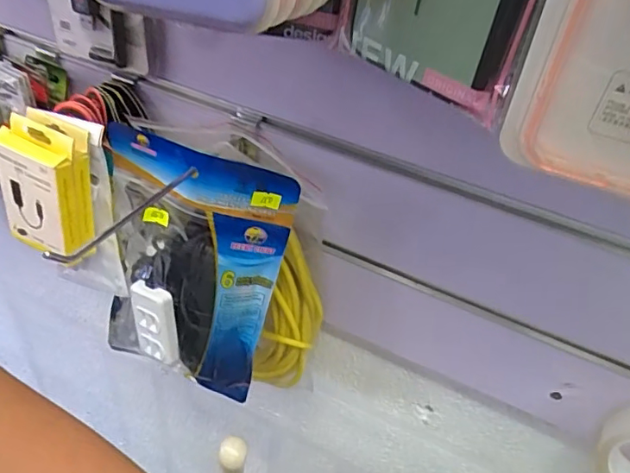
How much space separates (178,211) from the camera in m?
0.403

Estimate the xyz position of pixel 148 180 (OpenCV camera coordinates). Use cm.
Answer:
(-12.8, -4.3, 41.6)

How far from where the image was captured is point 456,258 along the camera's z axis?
1.373ft

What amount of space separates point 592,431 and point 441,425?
15.3 cm

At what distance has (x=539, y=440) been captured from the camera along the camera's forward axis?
1.690 feet

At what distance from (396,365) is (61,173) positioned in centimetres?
35.2

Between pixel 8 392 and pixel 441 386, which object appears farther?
pixel 441 386

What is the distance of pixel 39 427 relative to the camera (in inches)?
10.84

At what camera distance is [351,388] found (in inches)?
23.42

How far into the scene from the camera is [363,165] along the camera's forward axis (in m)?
0.401

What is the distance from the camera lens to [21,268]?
0.784m

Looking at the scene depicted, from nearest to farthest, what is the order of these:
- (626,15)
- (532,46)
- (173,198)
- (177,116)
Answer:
1. (626,15)
2. (532,46)
3. (173,198)
4. (177,116)

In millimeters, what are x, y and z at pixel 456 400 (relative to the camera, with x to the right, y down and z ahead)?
(140, 163, 534)

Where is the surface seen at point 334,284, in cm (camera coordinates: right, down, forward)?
(1.8, 4.3, 48.8)

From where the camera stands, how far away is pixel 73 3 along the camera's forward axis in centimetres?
40.2

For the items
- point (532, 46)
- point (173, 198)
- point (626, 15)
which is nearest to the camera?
point (626, 15)

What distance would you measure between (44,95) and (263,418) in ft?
1.541

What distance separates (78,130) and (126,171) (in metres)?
0.045

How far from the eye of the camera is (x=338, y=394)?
2.009 ft

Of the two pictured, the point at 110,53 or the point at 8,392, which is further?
the point at 110,53

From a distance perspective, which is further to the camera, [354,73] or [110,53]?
[110,53]

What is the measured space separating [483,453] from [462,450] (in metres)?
0.023

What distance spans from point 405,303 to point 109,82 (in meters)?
0.322
